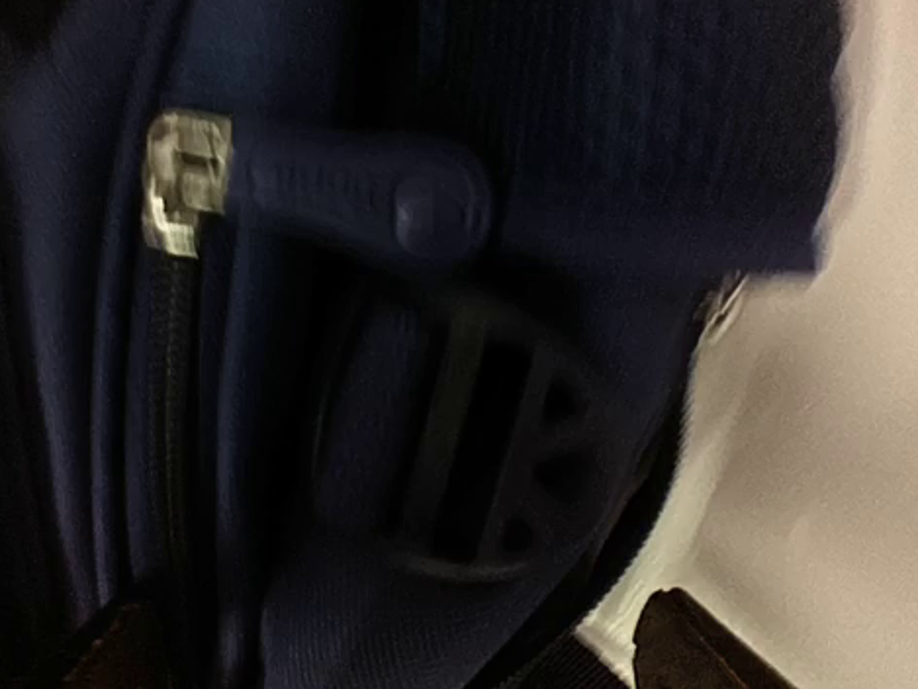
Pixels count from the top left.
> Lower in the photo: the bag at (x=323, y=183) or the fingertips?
the fingertips
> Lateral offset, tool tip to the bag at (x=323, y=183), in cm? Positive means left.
1.0
